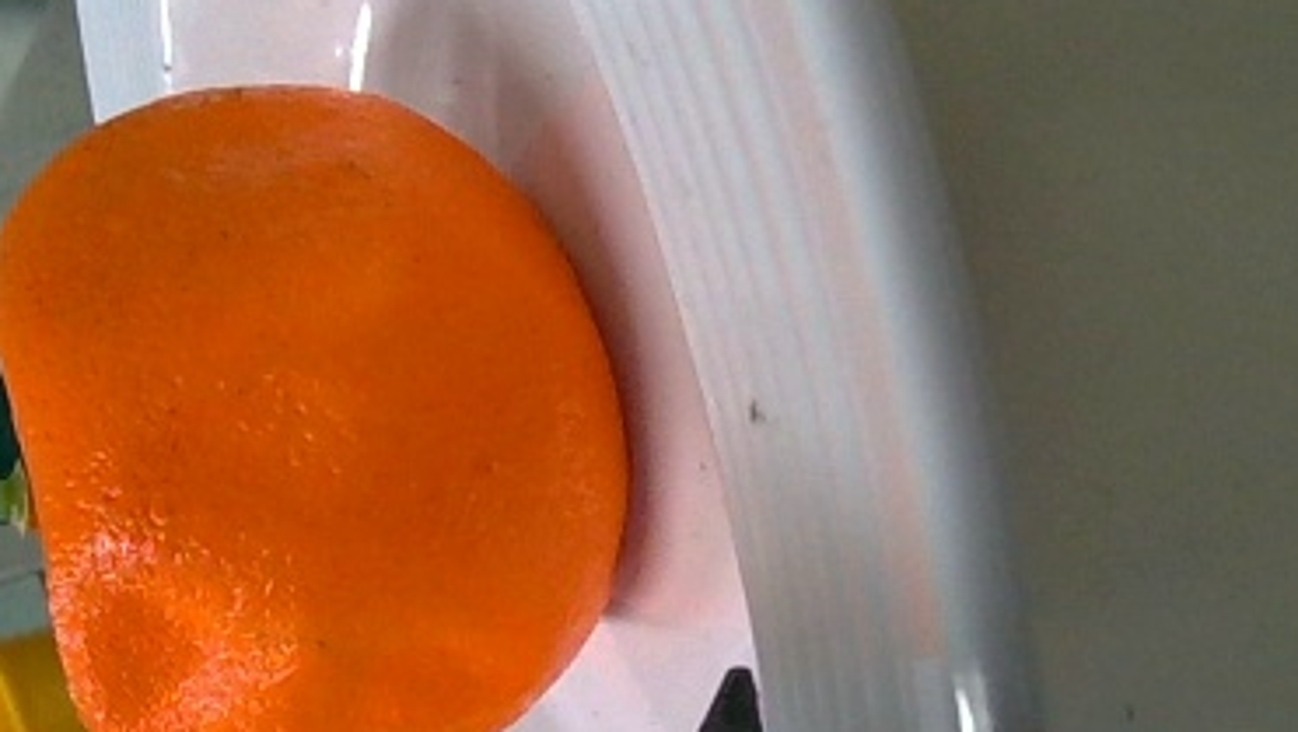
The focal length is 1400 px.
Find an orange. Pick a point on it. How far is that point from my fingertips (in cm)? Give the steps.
Where the fingertips would meet: at (778, 705), depth ≈ 10.0 cm
Orange: at (299, 348), depth ≈ 12.7 cm
Forward = object depth − fingertip depth = 12.7 − 10.0 = 2.7 cm
Right of the fingertips ≈ -4.2 cm
Down from the fingertips ≈ -2.6 cm
Total distance = √(forward² + right² + down²) = √(2.7² + (-4.2)² + (-2.6)²) = 5.6 cm
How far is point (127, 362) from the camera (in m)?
0.124
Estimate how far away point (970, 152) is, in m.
0.128
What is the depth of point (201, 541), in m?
0.123
